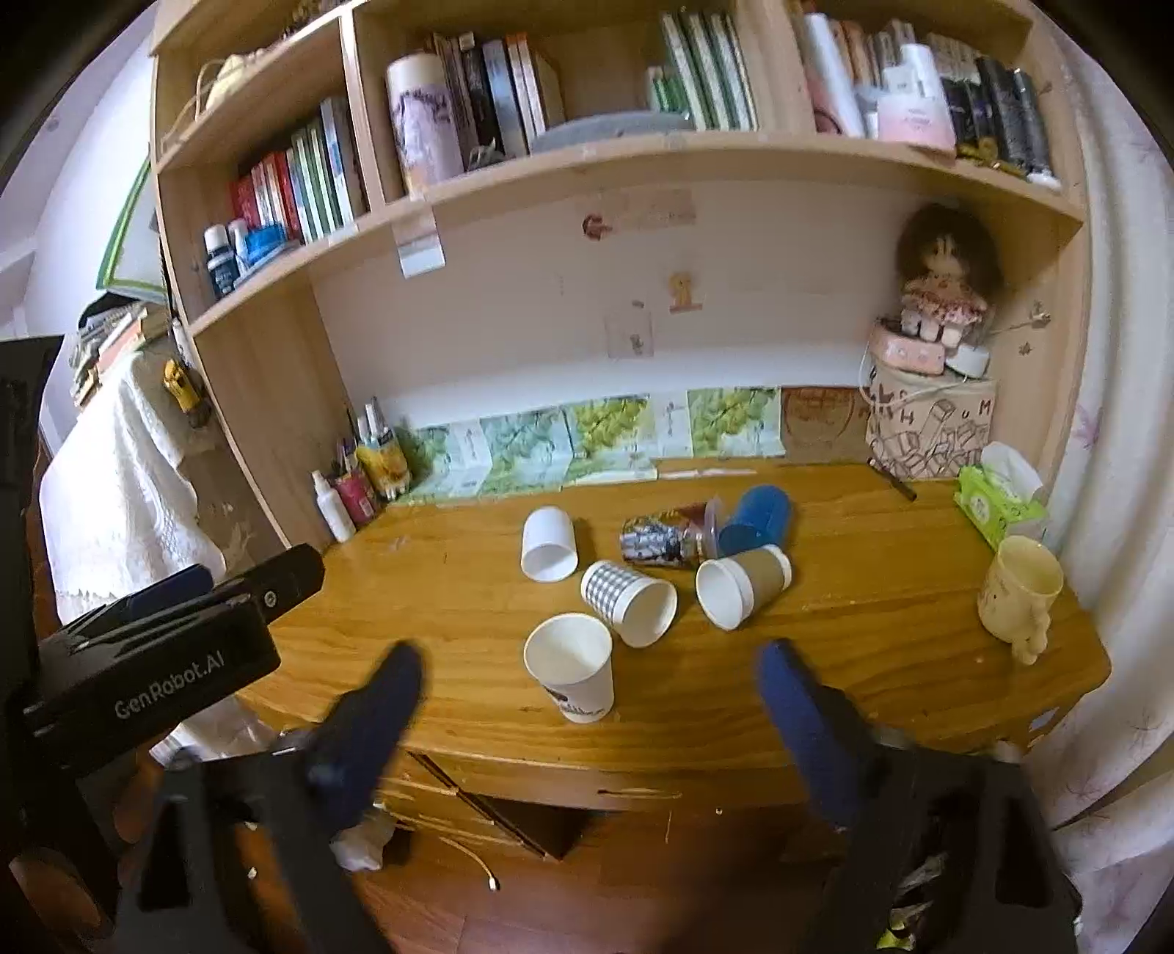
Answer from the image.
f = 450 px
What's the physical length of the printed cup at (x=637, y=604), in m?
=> About 0.100 m
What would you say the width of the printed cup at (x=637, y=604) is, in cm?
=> About 6.1 cm
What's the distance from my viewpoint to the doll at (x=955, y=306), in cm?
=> About 42.5 cm
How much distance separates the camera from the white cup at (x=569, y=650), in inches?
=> About 14.6 in
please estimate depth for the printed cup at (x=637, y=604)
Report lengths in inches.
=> About 16.7 in
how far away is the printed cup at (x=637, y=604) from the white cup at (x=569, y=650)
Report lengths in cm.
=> About 8.8 cm
